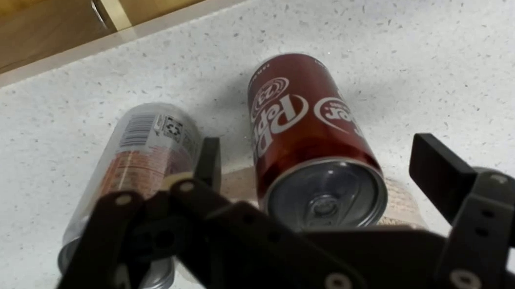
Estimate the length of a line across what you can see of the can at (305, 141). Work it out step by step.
Physical span ≈ 5.2 cm
Edge pixels: (252, 147), (362, 135)
Apparent span = √((362 − 252)² + (147 − 135)²) = 111 px
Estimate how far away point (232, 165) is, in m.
0.265
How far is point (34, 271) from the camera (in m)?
0.313
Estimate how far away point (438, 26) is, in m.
0.218
